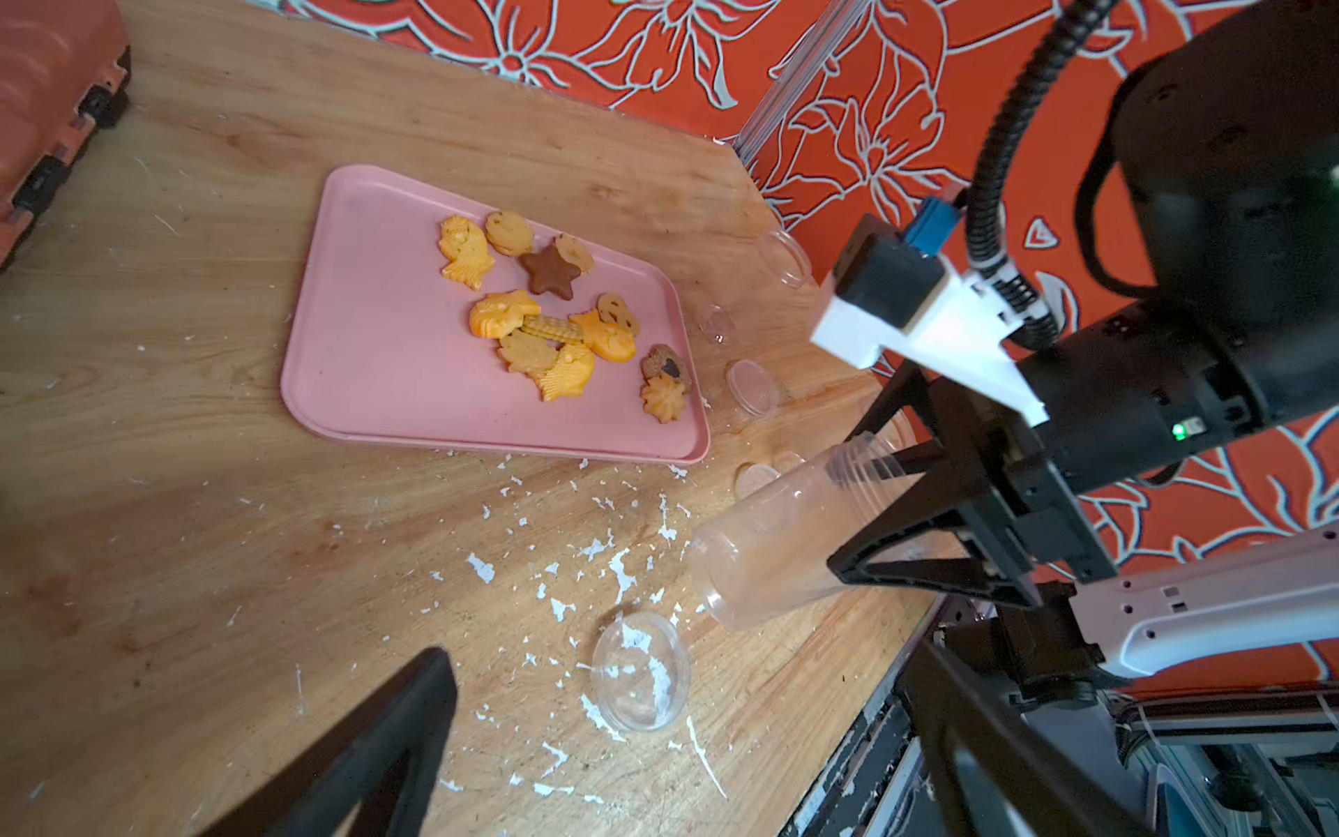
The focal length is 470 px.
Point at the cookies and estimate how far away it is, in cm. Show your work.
Pixel: (536, 319)
Edge pixels: (522, 322), (582, 335)
Size in pixels = √((582 − 522)² + (335 − 322)²) = 61 px
True size ≈ 4.8 cm
Distance from the camera = focal length × true size ÷ size in pixels = 470 × 4.8 ÷ 61 = 37.0 cm
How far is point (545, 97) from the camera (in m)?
0.582
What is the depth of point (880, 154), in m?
0.749
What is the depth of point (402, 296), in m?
0.338
